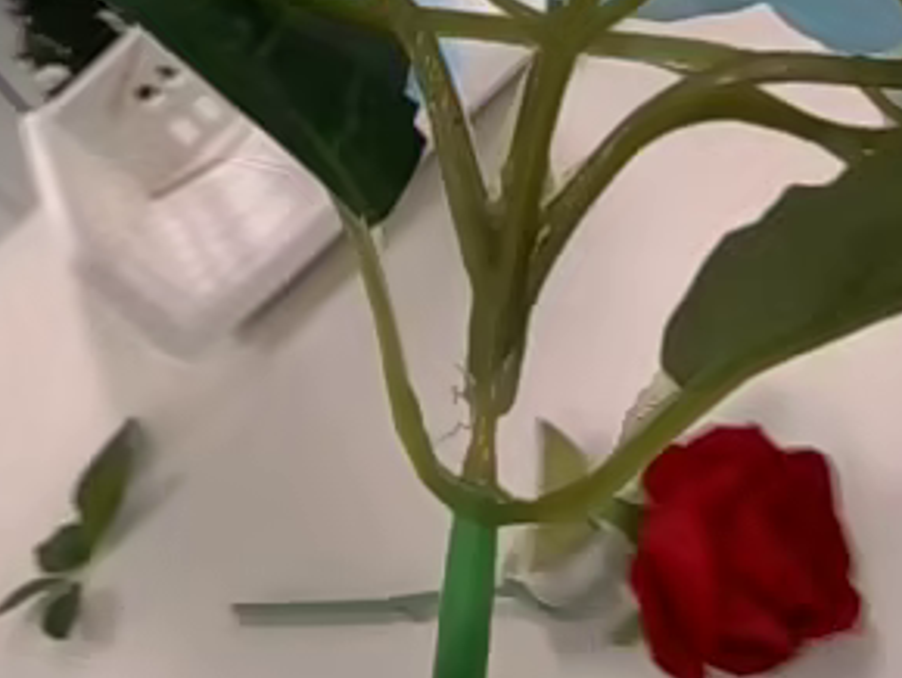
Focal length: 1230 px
Q: From where this photo was taken, how far away is the red flower seen at (741, 552)? In cm, please. Reply in plain English.
A: Depth: 39.2 cm.
Q: Before I do anything, I need to know how wide the red flower seen at (741, 552) is. In cm, please. Reply in plain English.
A: It measures about 7.6 cm.
